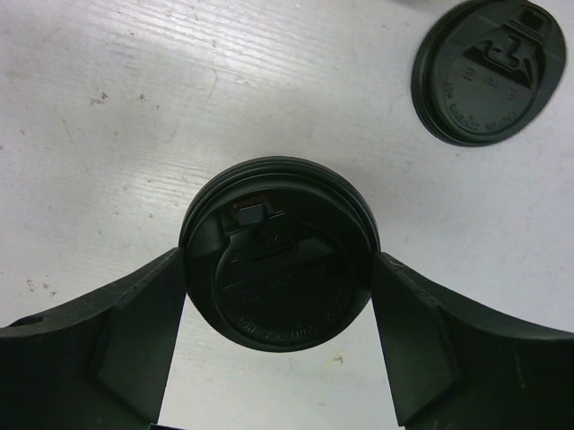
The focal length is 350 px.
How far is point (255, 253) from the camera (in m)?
0.14
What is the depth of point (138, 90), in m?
0.22
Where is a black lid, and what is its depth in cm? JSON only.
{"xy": [280, 237], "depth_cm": 13.8}
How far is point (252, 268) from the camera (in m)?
0.14
